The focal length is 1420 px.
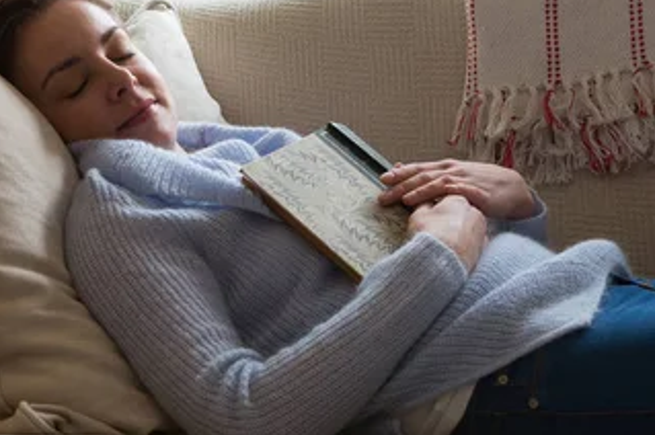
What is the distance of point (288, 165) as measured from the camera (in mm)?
1573

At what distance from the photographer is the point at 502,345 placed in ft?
4.38

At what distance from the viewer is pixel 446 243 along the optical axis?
1430 millimetres

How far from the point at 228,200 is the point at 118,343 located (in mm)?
214

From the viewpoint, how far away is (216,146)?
173 cm

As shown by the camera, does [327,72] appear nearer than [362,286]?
No

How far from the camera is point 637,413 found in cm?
128

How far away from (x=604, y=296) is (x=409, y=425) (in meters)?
0.27

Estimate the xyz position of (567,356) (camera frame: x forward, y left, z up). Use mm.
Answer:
(1328, -227, -131)

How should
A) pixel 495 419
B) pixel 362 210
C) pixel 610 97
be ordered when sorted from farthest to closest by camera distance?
1. pixel 610 97
2. pixel 362 210
3. pixel 495 419

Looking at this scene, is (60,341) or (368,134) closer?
(60,341)

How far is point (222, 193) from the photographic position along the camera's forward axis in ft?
5.01

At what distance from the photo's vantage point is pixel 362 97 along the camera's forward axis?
1.97 metres

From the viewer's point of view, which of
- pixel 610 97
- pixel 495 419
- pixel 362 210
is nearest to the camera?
pixel 495 419

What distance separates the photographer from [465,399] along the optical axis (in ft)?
4.38

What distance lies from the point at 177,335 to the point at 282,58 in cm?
77

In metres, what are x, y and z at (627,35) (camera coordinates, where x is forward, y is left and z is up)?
(1.87, -0.40, 0.24)

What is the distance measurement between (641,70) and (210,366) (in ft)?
2.72

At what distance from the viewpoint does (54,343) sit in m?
1.37

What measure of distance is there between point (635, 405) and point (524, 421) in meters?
0.10

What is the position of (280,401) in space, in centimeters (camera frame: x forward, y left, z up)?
(128, 4, -17)

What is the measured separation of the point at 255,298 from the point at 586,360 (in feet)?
1.19
